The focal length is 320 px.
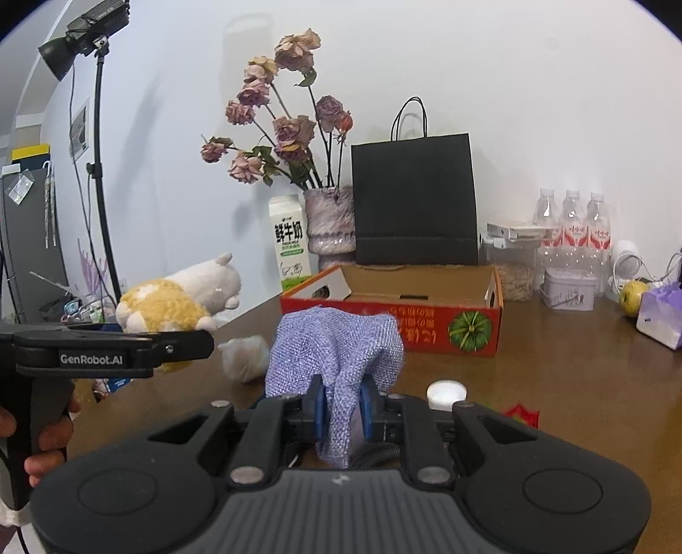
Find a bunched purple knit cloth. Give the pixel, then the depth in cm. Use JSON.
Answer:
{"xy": [336, 341], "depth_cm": 15.0}

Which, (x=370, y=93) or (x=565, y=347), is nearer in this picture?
(x=565, y=347)

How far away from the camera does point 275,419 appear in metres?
0.08

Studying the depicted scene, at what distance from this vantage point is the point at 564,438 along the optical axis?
222mm

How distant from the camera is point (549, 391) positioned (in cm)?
29.0

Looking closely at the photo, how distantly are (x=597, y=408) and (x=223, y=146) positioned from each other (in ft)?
2.73

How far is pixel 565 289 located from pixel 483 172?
0.30m

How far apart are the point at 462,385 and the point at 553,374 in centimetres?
12.2

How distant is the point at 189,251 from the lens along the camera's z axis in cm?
104.9

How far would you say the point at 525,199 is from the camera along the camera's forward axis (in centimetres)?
57.2

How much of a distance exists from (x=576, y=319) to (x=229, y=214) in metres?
0.94

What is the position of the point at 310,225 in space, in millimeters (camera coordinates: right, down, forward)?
(-70, -178, 674)

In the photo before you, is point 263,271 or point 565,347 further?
point 263,271

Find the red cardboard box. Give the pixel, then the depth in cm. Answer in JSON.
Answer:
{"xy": [426, 323], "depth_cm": 39.9}

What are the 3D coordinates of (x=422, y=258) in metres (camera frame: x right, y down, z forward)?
(0.156, -0.097, 0.604)

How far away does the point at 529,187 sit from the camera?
0.56 m

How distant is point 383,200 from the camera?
605 mm

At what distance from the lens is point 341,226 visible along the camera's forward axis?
0.66 meters

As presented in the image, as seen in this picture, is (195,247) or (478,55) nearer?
(478,55)
